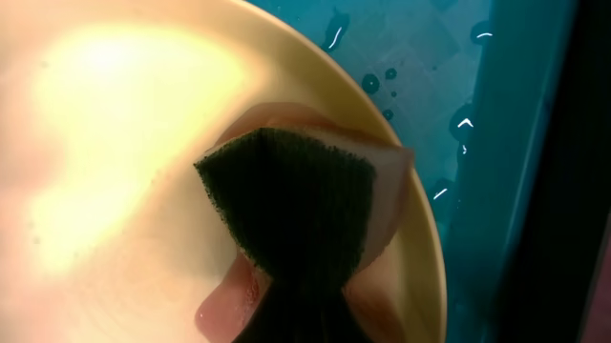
distance from camera to the turquoise tray floor located at x=420, y=76: 0.093 meters
depth to pixel x=52, y=314: 0.112 meters
distance the turquoise tray floor located at x=420, y=76 to the plate located at x=115, y=143: 0.100 meters
depth to the plate located at x=115, y=143: 0.103 meters
pixel x=129, y=187 camera depth: 0.105 meters
